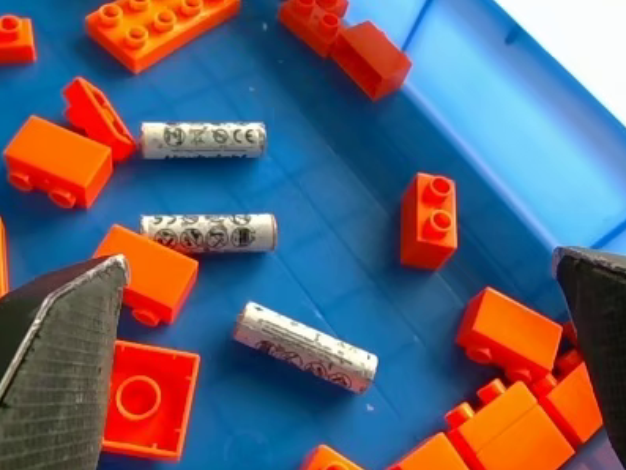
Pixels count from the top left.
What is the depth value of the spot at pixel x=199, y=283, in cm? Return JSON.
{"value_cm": 20.5}
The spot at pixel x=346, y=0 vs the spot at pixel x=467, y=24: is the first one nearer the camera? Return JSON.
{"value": false}
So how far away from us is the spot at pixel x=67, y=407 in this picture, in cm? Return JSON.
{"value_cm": 7.4}
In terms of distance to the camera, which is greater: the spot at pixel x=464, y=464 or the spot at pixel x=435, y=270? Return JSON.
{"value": "spot at pixel x=435, y=270"}
